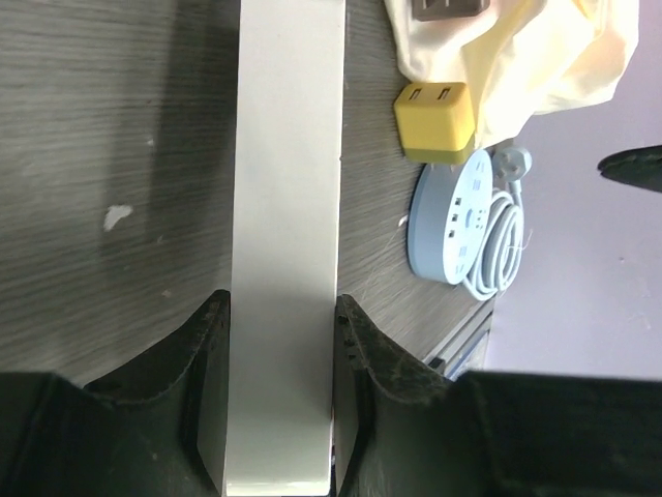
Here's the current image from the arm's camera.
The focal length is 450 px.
[request] distance from camera to the yellow plug at (432, 104)?
A) 25.8 cm
B) 51.6 cm
[reply] A
[request] would the yellow plug at (432, 104) be more than 3 cm across
A) Yes
B) No
[reply] A
